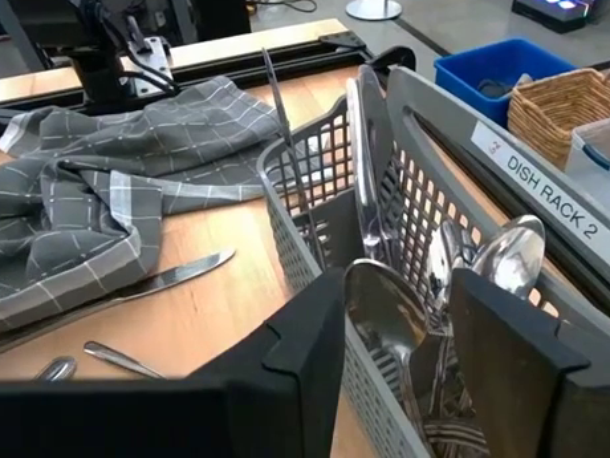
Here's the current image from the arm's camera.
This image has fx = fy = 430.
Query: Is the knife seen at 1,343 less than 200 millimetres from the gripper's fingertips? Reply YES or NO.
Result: NO.
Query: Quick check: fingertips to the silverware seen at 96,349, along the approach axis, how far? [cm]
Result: 19.0 centimetres more.
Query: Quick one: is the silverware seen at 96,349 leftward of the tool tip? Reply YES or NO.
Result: YES.
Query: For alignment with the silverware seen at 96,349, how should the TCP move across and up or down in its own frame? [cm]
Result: The gripper should go 22.3 centimetres left and 16.7 centimetres down.
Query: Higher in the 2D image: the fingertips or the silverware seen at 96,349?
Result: The fingertips are higher in the 2D image.
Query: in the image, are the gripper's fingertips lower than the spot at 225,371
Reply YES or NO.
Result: NO.
